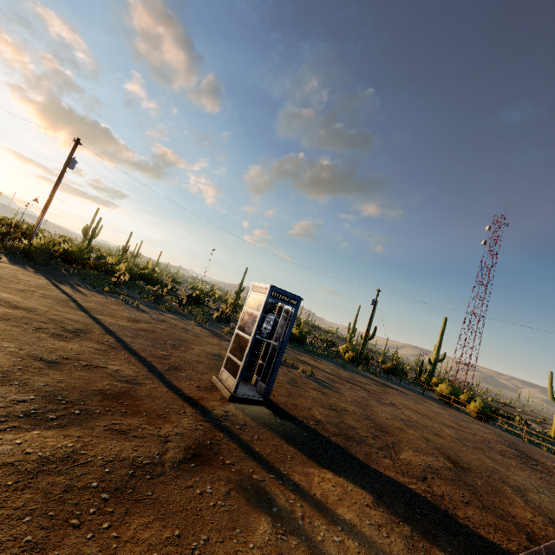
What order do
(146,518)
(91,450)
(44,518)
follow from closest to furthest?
(44,518) → (146,518) → (91,450)

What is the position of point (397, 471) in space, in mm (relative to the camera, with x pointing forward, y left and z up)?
(5508, -2384, -3847)

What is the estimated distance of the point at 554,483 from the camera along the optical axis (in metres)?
8.77

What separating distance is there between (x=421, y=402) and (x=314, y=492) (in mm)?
17407

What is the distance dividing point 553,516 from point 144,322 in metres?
13.1

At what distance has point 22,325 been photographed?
19.6ft

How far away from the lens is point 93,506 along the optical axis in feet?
7.95

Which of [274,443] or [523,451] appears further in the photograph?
[523,451]

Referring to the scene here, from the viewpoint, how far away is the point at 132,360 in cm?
640

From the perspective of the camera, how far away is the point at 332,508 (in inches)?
140

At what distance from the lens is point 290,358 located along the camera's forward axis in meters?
16.4

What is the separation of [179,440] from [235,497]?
3.81ft

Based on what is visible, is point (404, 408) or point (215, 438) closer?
point (215, 438)

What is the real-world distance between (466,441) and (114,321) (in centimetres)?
1344

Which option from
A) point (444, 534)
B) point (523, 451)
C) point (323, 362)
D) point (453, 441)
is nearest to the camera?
point (444, 534)

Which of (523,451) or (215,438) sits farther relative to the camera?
(523,451)

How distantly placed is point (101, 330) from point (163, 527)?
6632mm

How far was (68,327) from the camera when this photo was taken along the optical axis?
23.0 ft

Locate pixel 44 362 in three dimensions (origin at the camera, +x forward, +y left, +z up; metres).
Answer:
(4.75, 3.99, -1.46)

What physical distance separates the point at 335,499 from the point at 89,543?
2.92 metres

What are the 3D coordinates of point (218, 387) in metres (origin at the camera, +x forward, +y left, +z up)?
(6.59, 1.41, -2.60)

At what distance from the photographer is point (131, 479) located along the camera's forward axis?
289cm

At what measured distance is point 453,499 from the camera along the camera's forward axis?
5.11 meters
